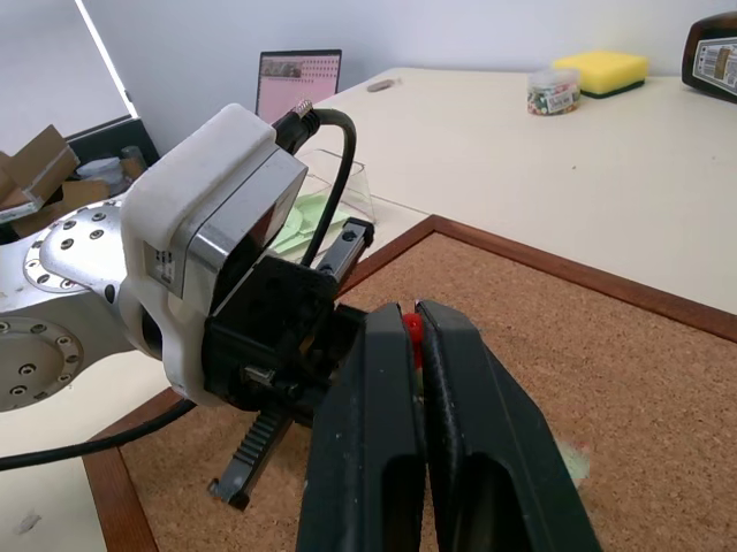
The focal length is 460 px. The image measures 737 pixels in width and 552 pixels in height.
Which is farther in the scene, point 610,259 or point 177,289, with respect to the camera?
point 610,259

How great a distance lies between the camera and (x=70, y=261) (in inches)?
7.16

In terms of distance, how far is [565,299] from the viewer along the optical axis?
0.265 metres

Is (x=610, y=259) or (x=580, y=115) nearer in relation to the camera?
(x=610, y=259)

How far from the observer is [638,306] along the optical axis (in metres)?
0.248

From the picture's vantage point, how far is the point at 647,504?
0.169 m

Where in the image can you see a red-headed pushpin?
[409,327]

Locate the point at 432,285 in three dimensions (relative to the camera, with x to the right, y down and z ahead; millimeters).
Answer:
(45, 6, 302)

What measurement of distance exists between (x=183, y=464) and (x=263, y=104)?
3.273 ft

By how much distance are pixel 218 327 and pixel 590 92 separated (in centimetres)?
58.3

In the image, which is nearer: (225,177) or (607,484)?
(225,177)

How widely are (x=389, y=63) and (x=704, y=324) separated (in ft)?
2.675

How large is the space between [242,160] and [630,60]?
0.600 metres

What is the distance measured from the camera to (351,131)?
19.1cm

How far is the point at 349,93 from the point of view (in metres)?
0.815

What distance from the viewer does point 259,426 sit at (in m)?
0.157

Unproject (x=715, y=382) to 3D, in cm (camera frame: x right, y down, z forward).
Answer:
(15.9, 4.8, 20.3)

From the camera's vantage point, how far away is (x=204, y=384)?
162 mm
